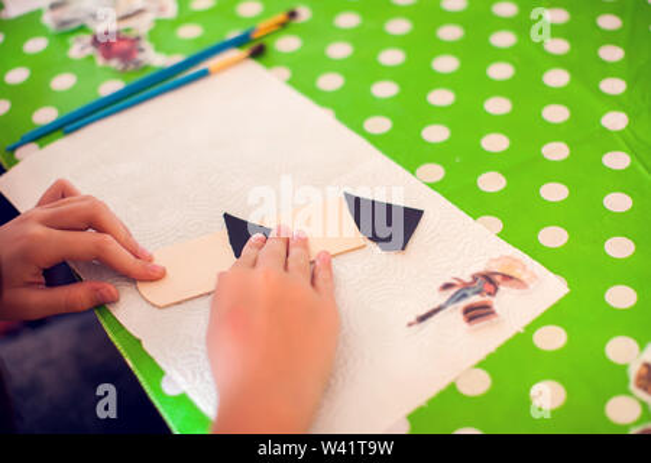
(1) How far back from the lens is the black cut-out shape at pixel <384, 222>? No need to be exact. Tell me briefly.
Solution: Estimated at 0.41 meters.
(2) Where along the depth axis is the surface at <42, 347>, counting from the camera? No need to be exact. Tell me briefly.
Solution: The camera is 0.61 meters from the surface at <42, 347>.
(3) Estimate the camera's range to the surface at <297, 94>. No need to be exact. Tell me briefly.
Solution: It's 0.48 meters away.
(4) Estimate how far from the lens the surface at <75, 47> is. No need to be exact. Tell me briefly.
Solution: Approximately 0.52 meters.
